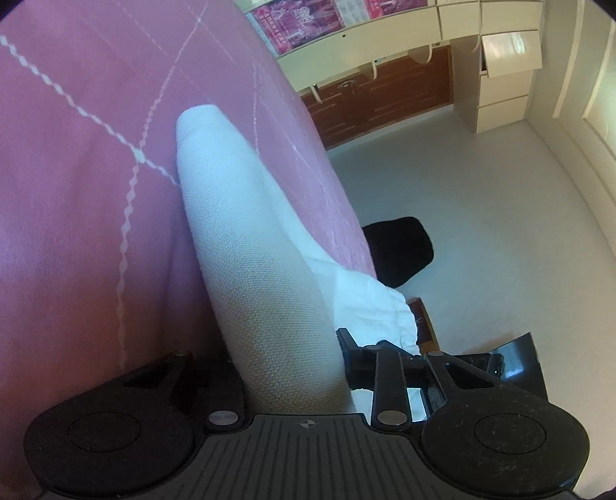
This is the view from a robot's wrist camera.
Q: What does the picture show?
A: A black gripper is at a pale grey-green cloth beside a purple surface with light stitched lines, with a pale wall and brown wooden doors in the background.
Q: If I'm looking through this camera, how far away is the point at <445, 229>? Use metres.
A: 2.47
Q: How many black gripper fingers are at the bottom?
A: There are two black gripper fingers.
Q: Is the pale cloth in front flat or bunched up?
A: Bunched up
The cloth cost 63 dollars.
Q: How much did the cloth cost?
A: The cloth cost 63 dollars.
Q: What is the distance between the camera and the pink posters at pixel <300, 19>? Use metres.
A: 1.23
